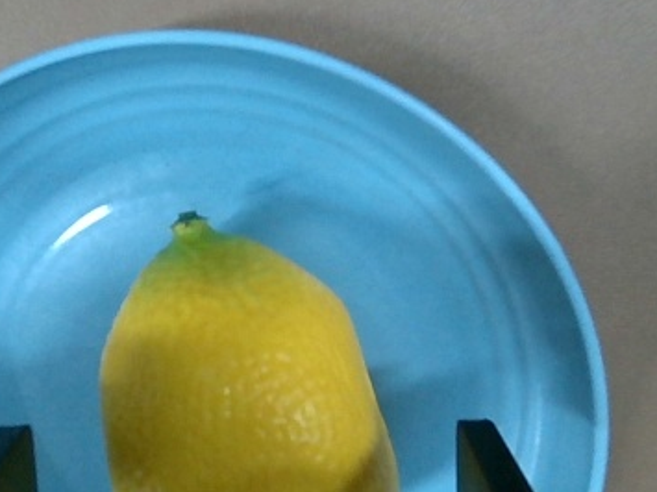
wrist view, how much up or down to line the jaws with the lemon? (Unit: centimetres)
1.8 cm up

